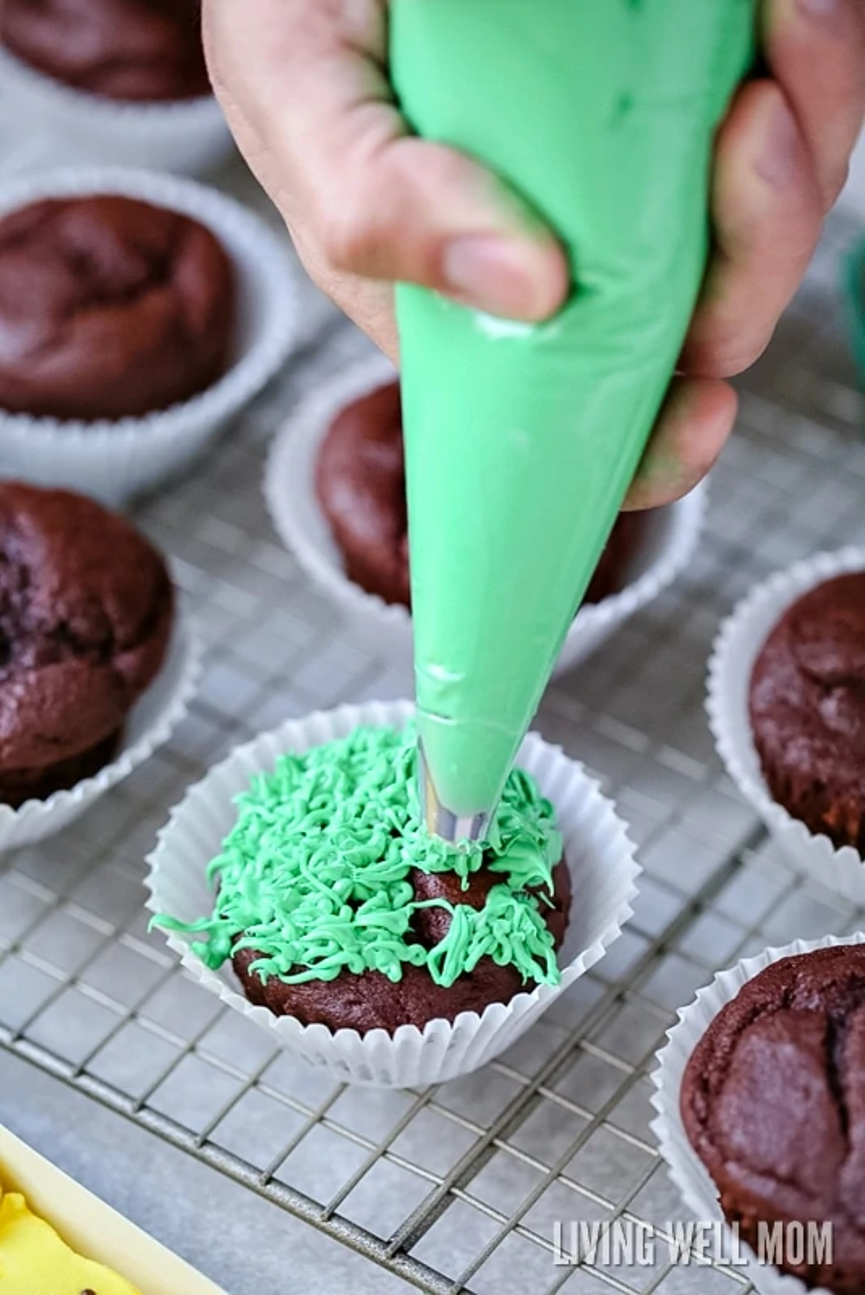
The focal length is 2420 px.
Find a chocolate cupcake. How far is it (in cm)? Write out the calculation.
Location: (381, 894)
Opposite edges: (157, 920), (566, 913)
Span in the image = sqrt((566 - 157)^2 + (920 - 913)^2) = 409 px
True span: about 5.6 cm
Distance from the camera = focal length * true span / span in the image = 2420 * 5.6 / 409 = 33.1 cm
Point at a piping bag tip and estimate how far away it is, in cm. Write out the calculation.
Location: (444, 815)
Opposite edges: (418, 742), (473, 839)
Span in the image = sqrt((473 - 418)^2 + (839 - 742)^2) = 112 px
True span: about 1.5 cm
Distance from the camera = focal length * true span / span in the image = 2420 * 1.5 / 112 = 32.4 cm
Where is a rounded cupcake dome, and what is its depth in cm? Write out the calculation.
Location: (384, 504)
Opposite edges: (316, 468), (627, 578)
Span in the image = sqrt((627 - 316)^2 + (578 - 468)^2) = 330 px
True span: about 5.5 cm
Distance from the camera = focal length * true span / span in the image = 2420 * 5.5 / 330 = 40.3 cm
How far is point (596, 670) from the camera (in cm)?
41.5
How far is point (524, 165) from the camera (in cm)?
24.0
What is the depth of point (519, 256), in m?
0.239
